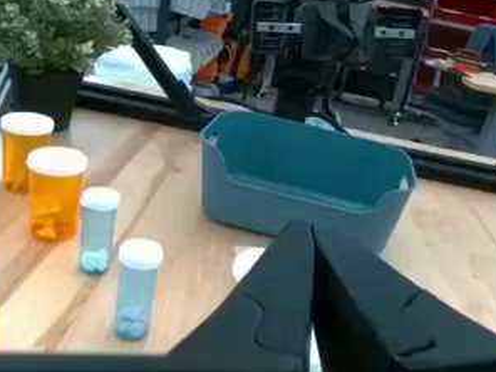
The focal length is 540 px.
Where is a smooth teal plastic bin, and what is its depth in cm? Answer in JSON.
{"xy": [290, 171], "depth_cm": 61.0}
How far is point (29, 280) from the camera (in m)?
0.381
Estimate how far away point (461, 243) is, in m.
0.579
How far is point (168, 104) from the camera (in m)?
0.789
